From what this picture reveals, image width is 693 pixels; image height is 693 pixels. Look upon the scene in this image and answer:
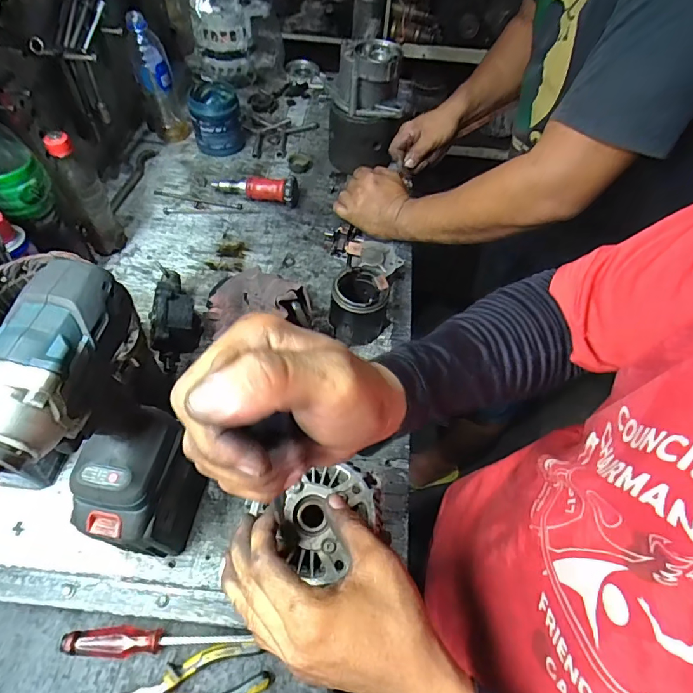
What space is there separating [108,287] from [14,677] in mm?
455

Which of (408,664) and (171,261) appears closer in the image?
(408,664)

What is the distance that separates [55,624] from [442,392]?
507 millimetres

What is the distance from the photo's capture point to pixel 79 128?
2.449ft

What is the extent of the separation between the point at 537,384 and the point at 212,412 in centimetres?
27.0

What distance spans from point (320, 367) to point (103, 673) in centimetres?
49.5

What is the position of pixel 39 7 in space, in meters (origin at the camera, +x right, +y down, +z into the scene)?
(-0.430, -0.474, 0.618)

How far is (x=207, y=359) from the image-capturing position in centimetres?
19.0

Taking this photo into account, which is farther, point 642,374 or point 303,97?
point 303,97

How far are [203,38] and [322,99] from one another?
27.7cm

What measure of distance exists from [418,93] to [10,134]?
1678 millimetres

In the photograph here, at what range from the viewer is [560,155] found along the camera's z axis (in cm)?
50.6

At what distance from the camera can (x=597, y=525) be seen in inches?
11.17

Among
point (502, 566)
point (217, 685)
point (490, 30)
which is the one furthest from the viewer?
point (490, 30)

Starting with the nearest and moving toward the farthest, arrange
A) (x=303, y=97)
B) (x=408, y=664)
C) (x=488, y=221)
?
(x=408, y=664), (x=488, y=221), (x=303, y=97)

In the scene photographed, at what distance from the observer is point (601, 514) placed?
0.282 metres

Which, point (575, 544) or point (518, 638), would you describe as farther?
point (518, 638)

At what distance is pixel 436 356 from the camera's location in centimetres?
27.6

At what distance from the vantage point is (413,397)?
25.0 centimetres

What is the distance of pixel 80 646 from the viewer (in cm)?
45.2

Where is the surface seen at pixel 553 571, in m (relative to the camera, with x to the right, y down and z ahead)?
(0.142, 0.155, 0.312)

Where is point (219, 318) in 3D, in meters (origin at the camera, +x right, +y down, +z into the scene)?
(-0.192, -0.043, 0.673)

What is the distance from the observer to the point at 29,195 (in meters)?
0.544
